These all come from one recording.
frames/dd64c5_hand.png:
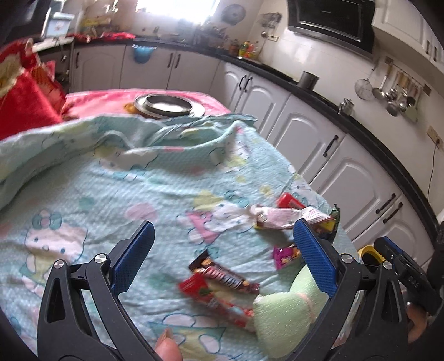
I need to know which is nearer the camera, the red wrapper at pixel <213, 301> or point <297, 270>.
The red wrapper at pixel <213, 301>.
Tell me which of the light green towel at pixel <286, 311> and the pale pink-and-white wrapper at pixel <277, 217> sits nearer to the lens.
The light green towel.
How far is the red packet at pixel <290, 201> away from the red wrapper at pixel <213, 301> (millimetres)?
209 millimetres.
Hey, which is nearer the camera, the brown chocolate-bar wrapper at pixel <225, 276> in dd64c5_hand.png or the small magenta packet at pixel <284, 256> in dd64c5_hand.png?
The brown chocolate-bar wrapper.
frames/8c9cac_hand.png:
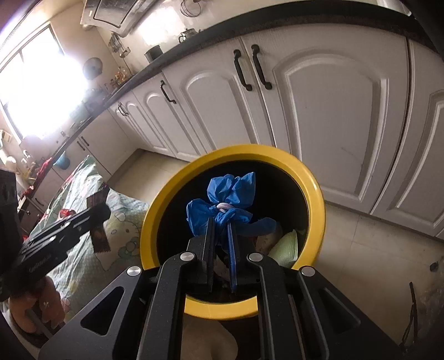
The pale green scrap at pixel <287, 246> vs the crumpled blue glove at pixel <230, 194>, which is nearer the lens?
The crumpled blue glove.
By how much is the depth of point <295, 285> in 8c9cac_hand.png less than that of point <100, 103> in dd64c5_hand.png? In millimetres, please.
287 millimetres.
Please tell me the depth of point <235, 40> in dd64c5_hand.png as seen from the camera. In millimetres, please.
1566 millimetres.
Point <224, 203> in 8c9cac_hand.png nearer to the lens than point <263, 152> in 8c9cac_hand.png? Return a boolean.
True
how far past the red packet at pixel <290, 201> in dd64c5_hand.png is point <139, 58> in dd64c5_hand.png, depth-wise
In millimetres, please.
648 millimetres.
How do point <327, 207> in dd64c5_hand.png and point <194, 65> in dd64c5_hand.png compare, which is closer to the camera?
Point <327, 207> in dd64c5_hand.png.
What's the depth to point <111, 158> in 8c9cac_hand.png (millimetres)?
1542 millimetres.
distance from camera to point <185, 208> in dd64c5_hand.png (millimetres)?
223 millimetres.
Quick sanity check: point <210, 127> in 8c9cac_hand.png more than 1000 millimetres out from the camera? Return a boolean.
False
